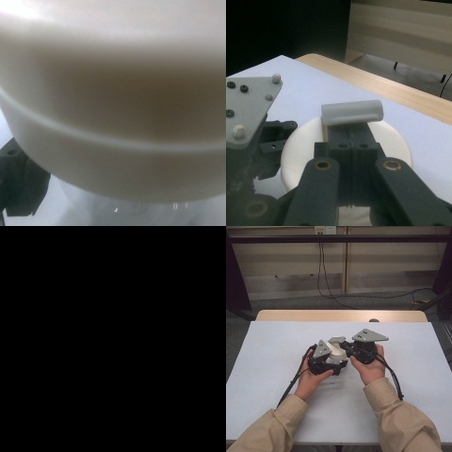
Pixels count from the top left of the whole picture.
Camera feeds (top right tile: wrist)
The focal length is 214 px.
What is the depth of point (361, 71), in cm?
50.9
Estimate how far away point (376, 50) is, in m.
1.51
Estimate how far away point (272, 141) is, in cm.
17.3
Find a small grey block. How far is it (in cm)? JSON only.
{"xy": [353, 111], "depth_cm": 9.7}
